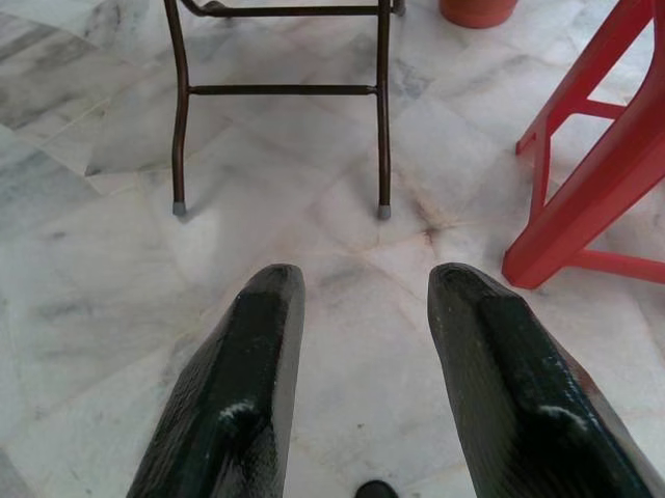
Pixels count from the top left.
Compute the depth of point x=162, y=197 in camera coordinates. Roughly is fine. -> About 89 cm
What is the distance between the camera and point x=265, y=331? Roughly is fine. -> About 7 cm
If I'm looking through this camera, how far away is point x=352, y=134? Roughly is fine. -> About 93 cm
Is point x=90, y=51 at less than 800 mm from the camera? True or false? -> False
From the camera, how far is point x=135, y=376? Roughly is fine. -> About 73 cm
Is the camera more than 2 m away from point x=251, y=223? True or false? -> False
